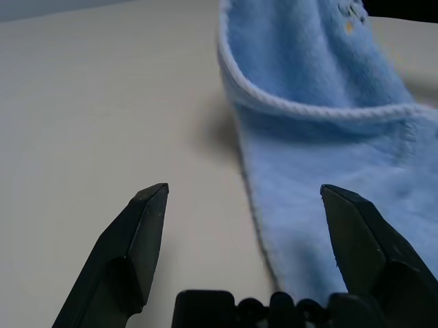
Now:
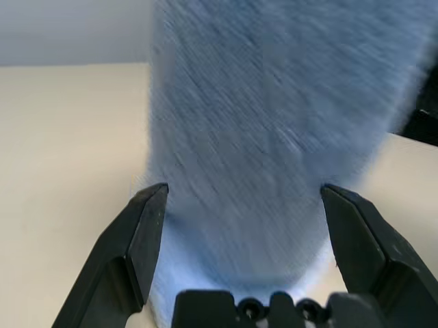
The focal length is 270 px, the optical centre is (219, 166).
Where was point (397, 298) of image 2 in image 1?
on the gripper
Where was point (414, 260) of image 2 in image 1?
on the gripper
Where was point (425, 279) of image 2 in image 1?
on the gripper
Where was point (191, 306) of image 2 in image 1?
on the gripper
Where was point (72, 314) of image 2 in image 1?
on the gripper
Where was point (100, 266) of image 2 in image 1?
on the gripper
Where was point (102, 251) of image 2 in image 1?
on the gripper
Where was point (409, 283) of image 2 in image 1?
on the gripper
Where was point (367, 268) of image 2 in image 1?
on the gripper
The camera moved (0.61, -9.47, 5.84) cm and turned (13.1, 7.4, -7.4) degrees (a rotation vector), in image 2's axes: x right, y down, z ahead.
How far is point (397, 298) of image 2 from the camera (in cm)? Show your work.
Match in image 1: it moves with the camera, so can't triangulate
Depth by eye ≈ 7.2 cm
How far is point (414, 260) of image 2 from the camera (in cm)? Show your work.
Match in image 1: it moves with the camera, so can't triangulate
Depth by eye ≈ 7.0 cm
